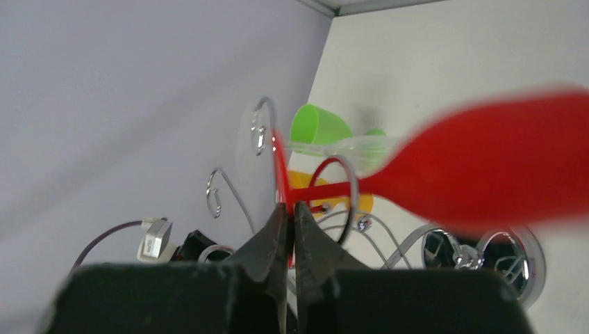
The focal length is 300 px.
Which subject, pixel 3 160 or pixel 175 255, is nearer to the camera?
pixel 175 255

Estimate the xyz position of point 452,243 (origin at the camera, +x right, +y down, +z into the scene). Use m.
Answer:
(0.217, 0.102, 0.410)

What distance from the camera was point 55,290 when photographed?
704 mm

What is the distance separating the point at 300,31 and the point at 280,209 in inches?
28.82

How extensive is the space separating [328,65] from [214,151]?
361 mm

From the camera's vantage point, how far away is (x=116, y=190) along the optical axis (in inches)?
27.02

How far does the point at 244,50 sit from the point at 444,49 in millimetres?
437

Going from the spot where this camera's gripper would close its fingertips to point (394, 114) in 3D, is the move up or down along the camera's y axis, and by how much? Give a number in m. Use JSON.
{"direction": "up", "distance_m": 0.119}

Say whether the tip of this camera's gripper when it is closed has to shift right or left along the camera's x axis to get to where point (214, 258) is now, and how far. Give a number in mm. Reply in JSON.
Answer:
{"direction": "left", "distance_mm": 128}

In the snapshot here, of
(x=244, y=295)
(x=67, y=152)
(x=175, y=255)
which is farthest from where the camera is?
(x=67, y=152)

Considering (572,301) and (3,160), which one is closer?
(572,301)

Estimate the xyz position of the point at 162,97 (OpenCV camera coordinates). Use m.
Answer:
(-0.294, -0.160, 0.665)

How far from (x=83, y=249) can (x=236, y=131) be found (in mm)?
454

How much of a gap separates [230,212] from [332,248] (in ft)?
2.595

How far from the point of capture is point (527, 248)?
1.114 feet

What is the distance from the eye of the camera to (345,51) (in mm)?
705

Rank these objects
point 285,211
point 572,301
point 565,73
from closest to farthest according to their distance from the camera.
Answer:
1. point 285,211
2. point 572,301
3. point 565,73

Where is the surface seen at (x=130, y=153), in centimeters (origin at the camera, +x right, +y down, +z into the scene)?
(-37.2, -3.6, 67.2)

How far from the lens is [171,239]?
2.597 feet

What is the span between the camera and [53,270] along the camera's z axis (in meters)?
0.686

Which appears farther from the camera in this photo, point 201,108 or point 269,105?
point 269,105

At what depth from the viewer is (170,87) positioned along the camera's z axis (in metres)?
0.666

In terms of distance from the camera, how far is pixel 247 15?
69.0 centimetres

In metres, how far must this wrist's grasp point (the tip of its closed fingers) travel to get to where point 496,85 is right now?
0.405

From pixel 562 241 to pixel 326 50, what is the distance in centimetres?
62.1

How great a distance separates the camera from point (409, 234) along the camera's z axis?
48.9 cm

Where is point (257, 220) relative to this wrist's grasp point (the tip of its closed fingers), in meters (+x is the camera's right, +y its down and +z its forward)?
(-0.111, 0.134, 0.749)
